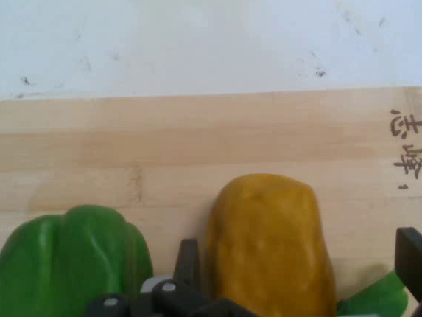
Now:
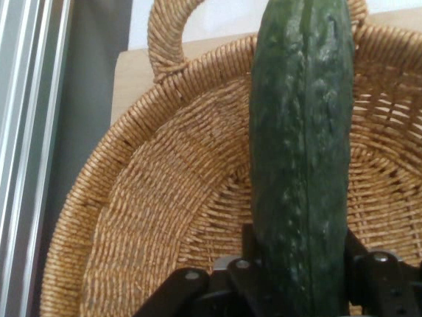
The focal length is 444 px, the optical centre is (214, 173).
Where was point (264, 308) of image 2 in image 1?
on the gripper
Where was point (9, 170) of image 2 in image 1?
out of view
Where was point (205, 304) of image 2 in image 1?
moved
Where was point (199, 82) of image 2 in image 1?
out of view
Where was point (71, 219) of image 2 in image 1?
out of view
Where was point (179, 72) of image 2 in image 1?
out of view
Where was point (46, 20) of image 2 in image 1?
out of view
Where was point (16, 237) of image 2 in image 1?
out of view
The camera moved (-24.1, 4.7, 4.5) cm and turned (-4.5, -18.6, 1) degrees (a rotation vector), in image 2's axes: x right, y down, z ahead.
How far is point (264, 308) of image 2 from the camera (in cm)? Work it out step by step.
In image 1: it moves with the camera, so can't triangulate
Estimated depth ~ 10.8 cm
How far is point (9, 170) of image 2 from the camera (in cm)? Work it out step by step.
In image 1: out of view, so can't triangulate
Estimated depth ~ 42.7 cm
